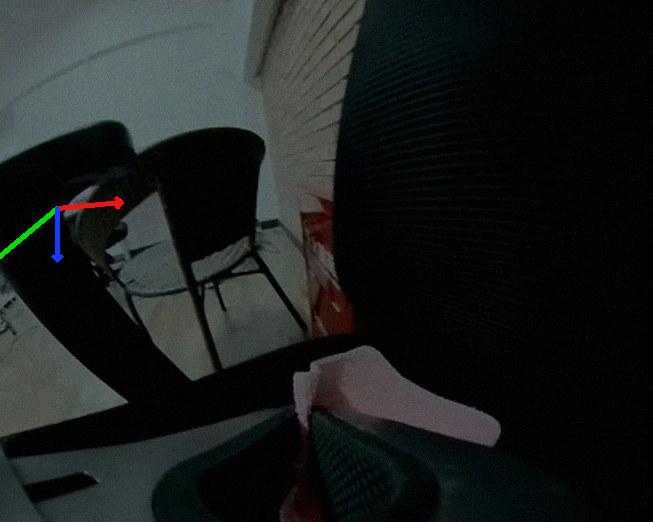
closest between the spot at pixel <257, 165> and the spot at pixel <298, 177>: The spot at pixel <257, 165>.
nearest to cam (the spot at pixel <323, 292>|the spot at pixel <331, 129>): The spot at pixel <323, 292>.
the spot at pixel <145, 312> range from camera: 108.9 cm.
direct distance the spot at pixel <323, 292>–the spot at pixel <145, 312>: 119.1 cm.
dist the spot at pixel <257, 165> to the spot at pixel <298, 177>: 81.9 cm.
